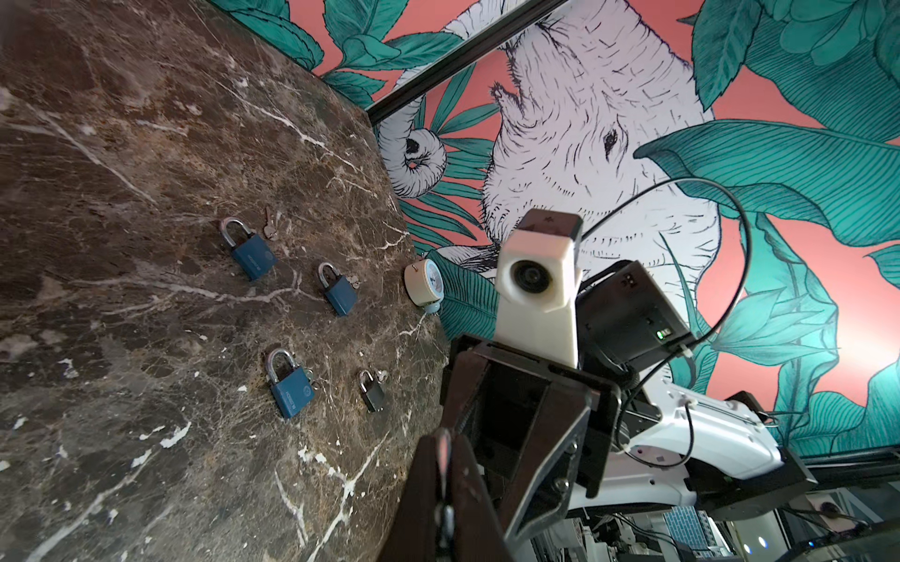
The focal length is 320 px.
Advance the TCP 40 centimeters along its approach direction: would it remain short of the blue padlock located at (339, 291)? Reply YES or NO.
Answer:
NO
How far must the fingertips go to be at the black padlock located at (373, 393) (centimeters)?
Answer:
36.6 centimeters
Please say if the blue padlock located at (339, 291) is on the left or right of the tool.
Answer:
left
